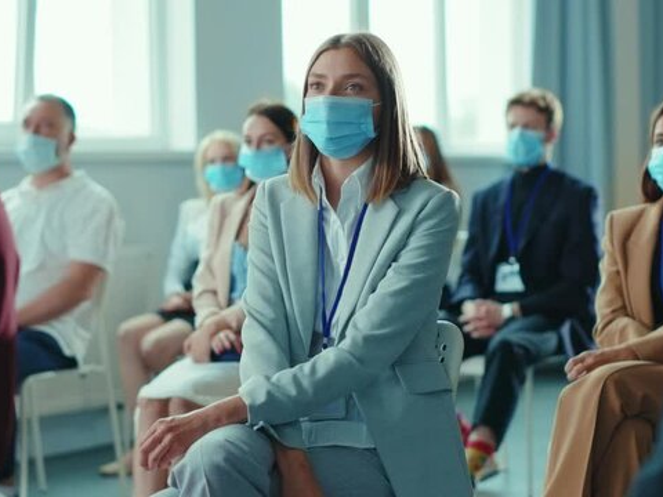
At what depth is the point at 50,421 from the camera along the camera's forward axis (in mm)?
4796

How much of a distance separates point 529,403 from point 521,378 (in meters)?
0.22

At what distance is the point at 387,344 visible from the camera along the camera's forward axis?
7.23ft

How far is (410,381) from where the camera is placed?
223 centimetres

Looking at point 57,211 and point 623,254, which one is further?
point 57,211

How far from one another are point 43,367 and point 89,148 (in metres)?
1.53

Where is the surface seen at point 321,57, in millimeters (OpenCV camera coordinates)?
(-21, -386, 2424)

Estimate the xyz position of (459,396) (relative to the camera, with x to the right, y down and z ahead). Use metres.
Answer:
(0.64, 0.74, 6.00)

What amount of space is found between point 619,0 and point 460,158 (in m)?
1.52

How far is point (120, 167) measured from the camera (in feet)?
16.2

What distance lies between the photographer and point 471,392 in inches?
241

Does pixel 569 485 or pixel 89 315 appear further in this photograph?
pixel 89 315

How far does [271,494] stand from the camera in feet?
6.94

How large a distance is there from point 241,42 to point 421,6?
178cm

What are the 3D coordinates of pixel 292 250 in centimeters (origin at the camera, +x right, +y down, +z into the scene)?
(-8, 0, 232)

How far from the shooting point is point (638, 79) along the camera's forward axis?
24.1 ft

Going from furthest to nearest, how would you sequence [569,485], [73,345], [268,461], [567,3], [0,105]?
[567,3]
[0,105]
[73,345]
[569,485]
[268,461]

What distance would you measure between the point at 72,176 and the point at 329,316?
2.03 m

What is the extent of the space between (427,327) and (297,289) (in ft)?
0.85

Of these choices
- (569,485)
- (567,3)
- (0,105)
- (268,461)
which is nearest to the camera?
(268,461)

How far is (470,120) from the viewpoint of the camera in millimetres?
7122

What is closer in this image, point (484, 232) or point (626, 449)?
point (626, 449)

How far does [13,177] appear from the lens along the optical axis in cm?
455
